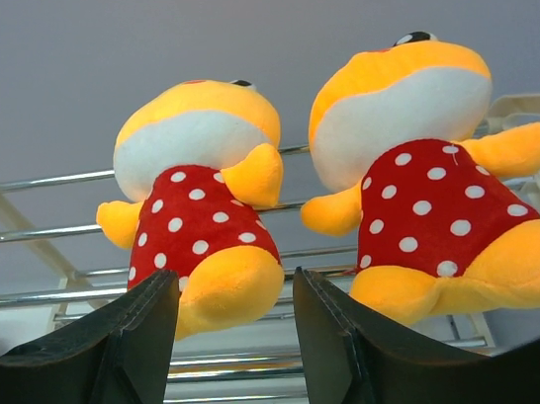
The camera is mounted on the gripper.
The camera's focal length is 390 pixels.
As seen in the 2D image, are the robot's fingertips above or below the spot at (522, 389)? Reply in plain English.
In the 2D image, the robot's fingertips are above the spot at (522, 389).
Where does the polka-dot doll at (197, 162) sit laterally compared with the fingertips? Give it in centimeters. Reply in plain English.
From here, 2 centimetres left.
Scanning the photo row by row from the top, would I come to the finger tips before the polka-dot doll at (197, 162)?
No.
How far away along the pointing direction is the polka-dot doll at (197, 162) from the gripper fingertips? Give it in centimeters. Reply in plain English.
9 centimetres along the approach axis.
